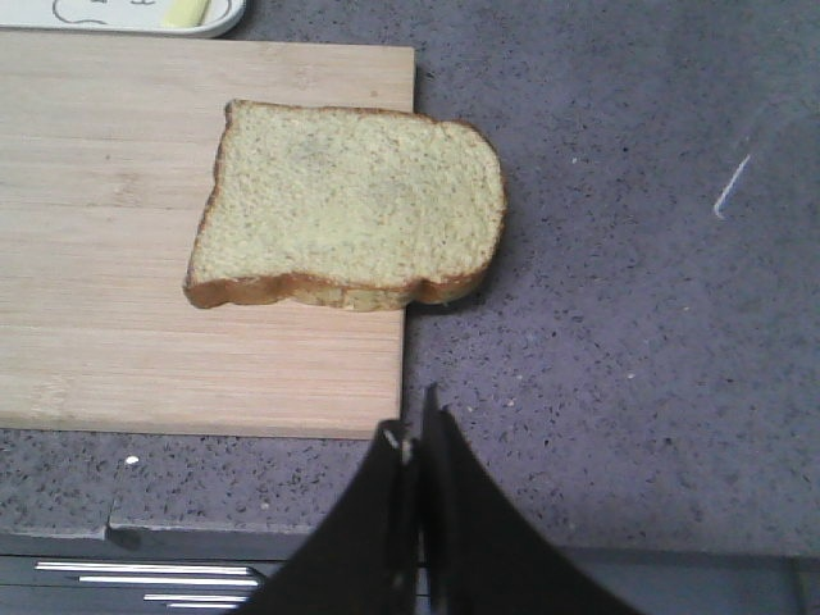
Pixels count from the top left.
Along the approach direction, how far must the gripper still advance to reach the wooden cutting board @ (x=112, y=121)? (Unit: centimetres) Return JSON.
Answer: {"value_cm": 25.7}
what sideways move puts the gripper in line with the wooden cutting board? (Unit: centimetres) Return JSON. Positive means left.
Answer: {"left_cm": 16.5}
sideways offset the bread vs gripper
(Unit: centimetres) Return JSON. Positive means left.
Answer: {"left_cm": 2.3}
From the gripper's perspective, how far above or below its aim is the bread? (Unit: centimetres) Return JSON. Use signs: + is up.
Answer: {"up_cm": 0.3}
How much further along its pointing direction must the tool tip go to reach the level of the bread? (Unit: centimetres) Return JSON.
Answer: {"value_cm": 19.3}
